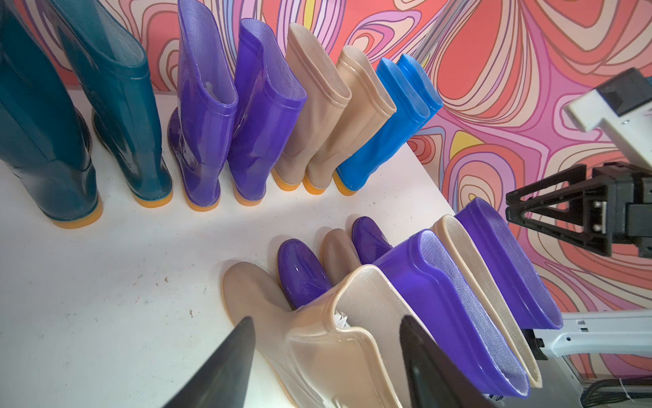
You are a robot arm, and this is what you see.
In gripper coordinates, the offset from the fingertips to the purple boot near (272, 95) is six centimetres left, seven centimetres up and twenty-three centimetres forward.
From the end effector fingertips to the beige boot near (449, 230) it is twenty-four centimetres.
